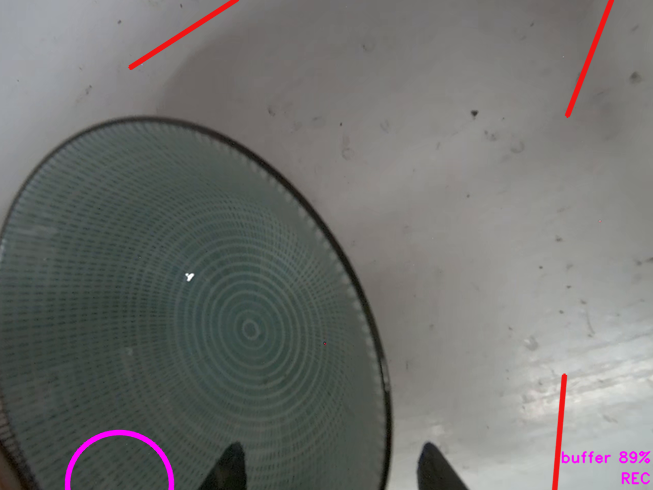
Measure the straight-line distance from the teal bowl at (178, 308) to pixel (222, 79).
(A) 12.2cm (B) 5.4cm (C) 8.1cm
C
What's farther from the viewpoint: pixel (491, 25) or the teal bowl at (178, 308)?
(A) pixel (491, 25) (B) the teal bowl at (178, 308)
B
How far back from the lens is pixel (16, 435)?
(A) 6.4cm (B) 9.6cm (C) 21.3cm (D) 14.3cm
B
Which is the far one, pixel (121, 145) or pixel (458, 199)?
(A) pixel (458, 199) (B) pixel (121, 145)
A
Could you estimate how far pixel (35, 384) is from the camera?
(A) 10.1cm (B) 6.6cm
A
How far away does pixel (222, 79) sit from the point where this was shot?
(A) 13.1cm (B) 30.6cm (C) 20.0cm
A
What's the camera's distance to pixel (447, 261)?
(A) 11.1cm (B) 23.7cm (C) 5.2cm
A
